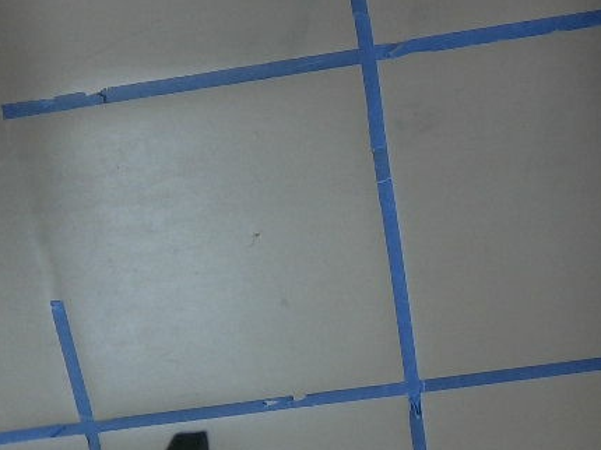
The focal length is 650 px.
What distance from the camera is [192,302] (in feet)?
1.56

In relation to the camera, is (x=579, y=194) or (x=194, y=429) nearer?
(x=579, y=194)

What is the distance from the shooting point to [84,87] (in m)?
0.44

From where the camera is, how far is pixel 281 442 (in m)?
0.49

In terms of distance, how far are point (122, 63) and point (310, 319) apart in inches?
8.55

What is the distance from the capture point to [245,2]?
1.371 ft

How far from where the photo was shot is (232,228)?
45.7 centimetres

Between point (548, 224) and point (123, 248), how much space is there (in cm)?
29.7

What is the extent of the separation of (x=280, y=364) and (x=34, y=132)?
0.770 ft

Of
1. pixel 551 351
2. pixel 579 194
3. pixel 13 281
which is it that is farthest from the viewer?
pixel 13 281

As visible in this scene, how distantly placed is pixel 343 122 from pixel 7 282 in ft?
0.88

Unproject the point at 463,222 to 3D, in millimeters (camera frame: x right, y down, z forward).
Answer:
(112, -1, 438)

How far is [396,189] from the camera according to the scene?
43.8cm

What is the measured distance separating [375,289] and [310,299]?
46 mm

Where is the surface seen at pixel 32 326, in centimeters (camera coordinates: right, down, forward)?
(-19.3, 7.3, 49.1)

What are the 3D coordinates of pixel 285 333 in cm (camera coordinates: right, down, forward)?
(-1.0, 7.8, 47.3)

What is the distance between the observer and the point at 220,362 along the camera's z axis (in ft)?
1.59

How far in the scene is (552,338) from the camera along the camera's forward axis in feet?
1.48

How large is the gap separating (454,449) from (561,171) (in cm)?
22.2

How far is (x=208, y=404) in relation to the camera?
0.49 metres

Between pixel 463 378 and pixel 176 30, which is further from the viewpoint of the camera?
pixel 463 378

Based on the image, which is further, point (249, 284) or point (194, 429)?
point (194, 429)

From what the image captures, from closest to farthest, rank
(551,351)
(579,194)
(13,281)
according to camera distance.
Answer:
(579,194), (551,351), (13,281)
